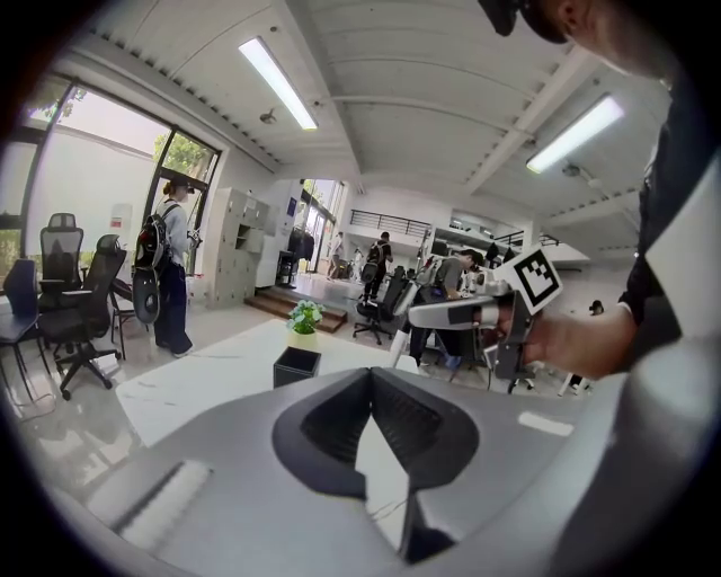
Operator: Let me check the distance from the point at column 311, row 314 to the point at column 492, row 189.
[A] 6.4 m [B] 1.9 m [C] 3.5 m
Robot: C
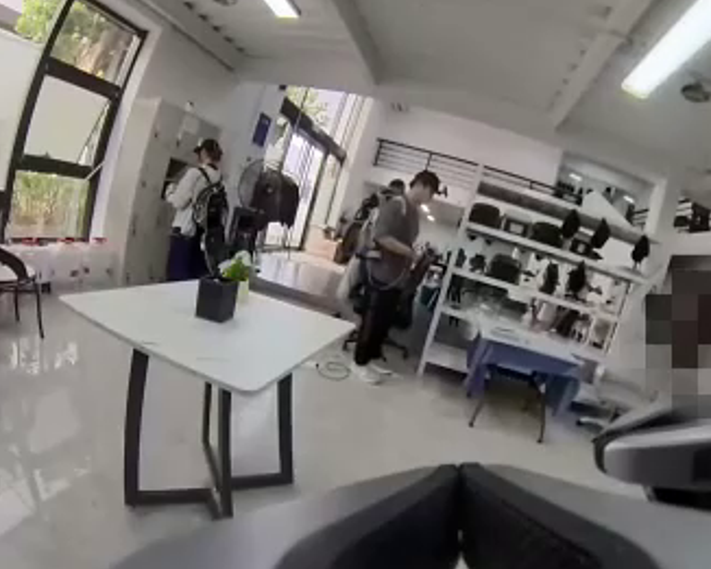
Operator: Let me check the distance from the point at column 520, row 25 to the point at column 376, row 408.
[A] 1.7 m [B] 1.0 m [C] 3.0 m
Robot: C
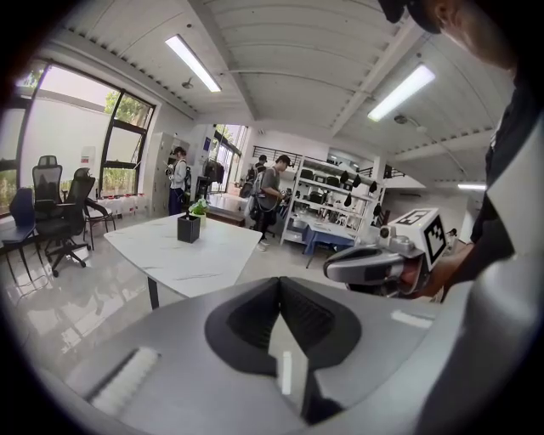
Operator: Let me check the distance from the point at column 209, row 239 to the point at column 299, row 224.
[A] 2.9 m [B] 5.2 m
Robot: A
